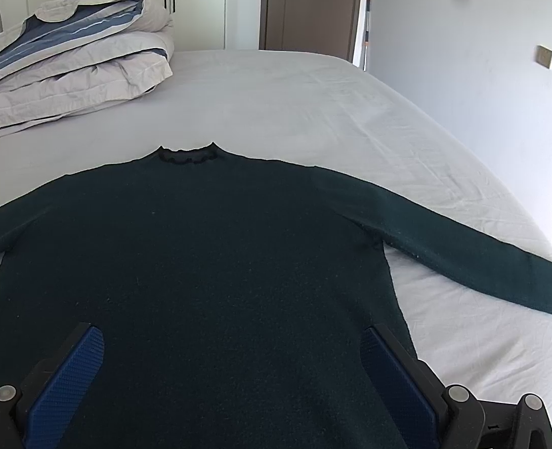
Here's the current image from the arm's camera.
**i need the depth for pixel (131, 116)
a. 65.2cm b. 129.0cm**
a. 65.2cm

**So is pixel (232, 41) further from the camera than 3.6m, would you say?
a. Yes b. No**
b. No

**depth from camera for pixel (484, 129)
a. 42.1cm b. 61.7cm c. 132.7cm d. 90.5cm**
c. 132.7cm

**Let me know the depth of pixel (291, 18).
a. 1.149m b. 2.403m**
b. 2.403m

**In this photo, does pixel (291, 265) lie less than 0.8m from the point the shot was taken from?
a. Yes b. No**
a. Yes

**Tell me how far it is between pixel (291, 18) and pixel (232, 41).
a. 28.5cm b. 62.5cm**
b. 62.5cm

